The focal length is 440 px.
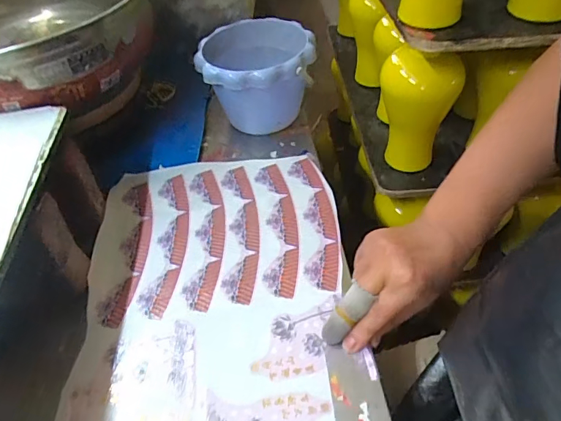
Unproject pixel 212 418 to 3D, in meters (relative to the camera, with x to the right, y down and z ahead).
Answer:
(-0.056, 0.172, 0.361)

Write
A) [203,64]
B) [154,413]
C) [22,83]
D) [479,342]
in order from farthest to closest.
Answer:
[203,64]
[22,83]
[154,413]
[479,342]

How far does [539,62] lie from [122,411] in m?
0.475

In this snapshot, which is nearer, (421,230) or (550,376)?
(550,376)

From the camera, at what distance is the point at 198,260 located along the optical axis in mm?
480

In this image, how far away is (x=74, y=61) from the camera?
0.465 meters

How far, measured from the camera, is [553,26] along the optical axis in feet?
1.522

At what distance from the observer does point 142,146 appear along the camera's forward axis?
0.628m

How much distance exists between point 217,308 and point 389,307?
0.547ft

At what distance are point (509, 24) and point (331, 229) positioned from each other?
285 millimetres

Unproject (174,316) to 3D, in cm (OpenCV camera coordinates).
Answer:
(-10.3, 10.3, 42.6)

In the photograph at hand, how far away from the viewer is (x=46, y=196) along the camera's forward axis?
406mm

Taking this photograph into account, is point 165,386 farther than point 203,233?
No

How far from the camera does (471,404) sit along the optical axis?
0.274 m

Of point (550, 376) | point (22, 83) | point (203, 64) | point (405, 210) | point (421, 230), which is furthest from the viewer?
point (405, 210)

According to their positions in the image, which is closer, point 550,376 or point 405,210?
point 550,376

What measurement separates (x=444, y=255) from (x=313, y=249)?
5.54 inches

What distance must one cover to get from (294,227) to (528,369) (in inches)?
11.90

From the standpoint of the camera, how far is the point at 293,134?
0.626m

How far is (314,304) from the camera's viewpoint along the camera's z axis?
42.4cm

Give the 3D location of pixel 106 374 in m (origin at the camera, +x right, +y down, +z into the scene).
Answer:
(-0.157, 0.148, 0.395)

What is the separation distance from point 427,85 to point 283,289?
1.010ft

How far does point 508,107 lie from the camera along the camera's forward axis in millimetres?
400
